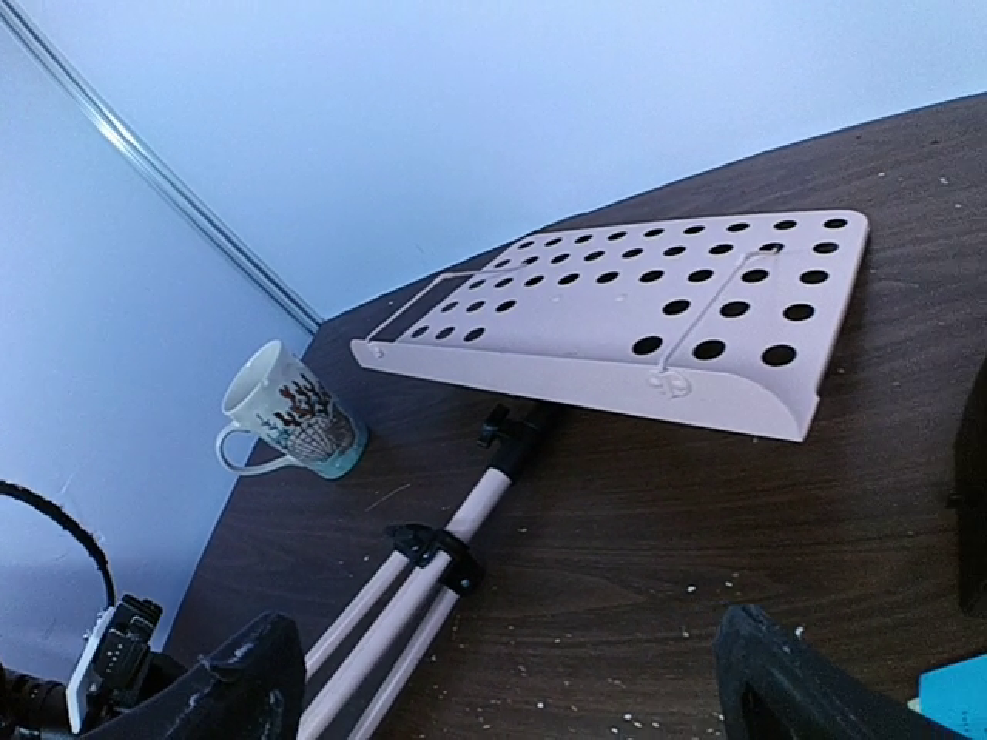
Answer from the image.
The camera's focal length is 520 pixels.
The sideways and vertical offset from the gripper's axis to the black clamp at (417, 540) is 2.2 inches to the left and 5.6 inches down.
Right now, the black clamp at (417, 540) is 9.6 inches from the gripper tips.
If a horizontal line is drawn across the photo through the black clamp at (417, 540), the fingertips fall below it.
